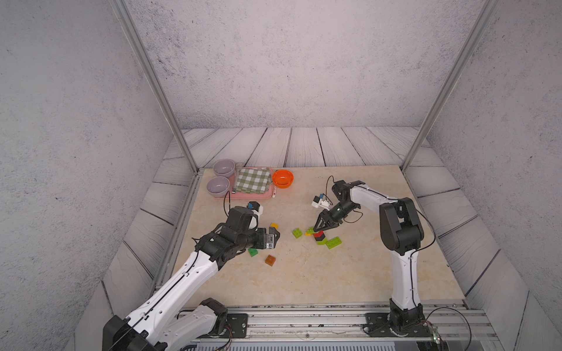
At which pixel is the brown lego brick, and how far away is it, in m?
(269, 260), 0.883 m
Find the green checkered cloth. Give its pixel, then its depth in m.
(257, 180), 1.166 m
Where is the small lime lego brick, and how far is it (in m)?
(297, 233), 0.960 m
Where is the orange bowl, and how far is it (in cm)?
(282, 179), 113.9 cm
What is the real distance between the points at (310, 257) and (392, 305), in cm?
33.5
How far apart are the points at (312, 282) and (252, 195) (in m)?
0.503
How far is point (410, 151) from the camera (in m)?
1.171
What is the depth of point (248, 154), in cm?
120.8
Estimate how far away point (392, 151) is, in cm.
119.7
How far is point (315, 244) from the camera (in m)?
0.941
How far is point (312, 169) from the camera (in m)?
1.243
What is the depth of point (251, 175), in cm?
118.7
